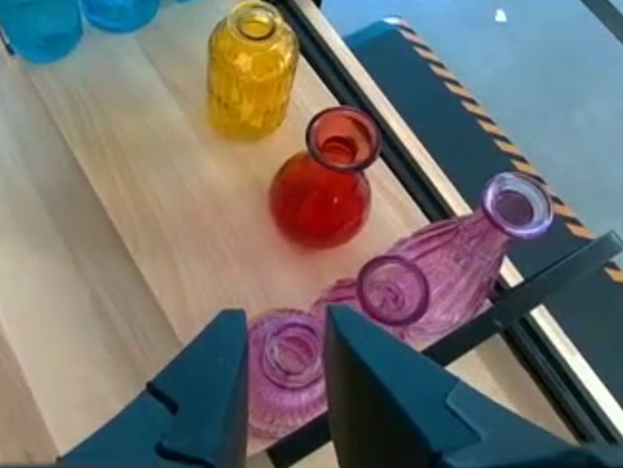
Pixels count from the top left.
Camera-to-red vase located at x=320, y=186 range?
382 millimeters.

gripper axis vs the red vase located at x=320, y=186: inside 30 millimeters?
No.

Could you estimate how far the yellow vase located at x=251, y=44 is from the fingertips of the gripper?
313 millimeters.

